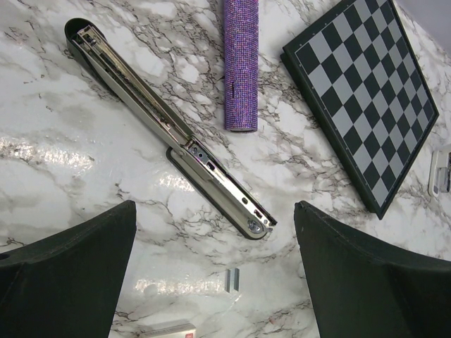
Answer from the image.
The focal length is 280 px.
Measured from the fingertips, the marble at (79, 155) is 16.5 cm away.
The chessboard at (353, 67) is positioned to the gripper's right.
Horizontally, the purple cylinder at (240, 12) is offset from the gripper to the right.
The forward offset of the purple cylinder at (240, 12) from the gripper's fingertips along the approach axis is 25.1 cm.
